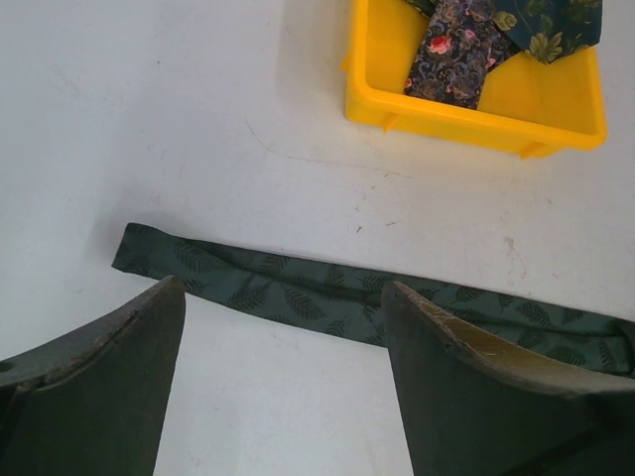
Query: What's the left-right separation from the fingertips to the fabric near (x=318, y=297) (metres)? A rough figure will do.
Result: right by 0.03
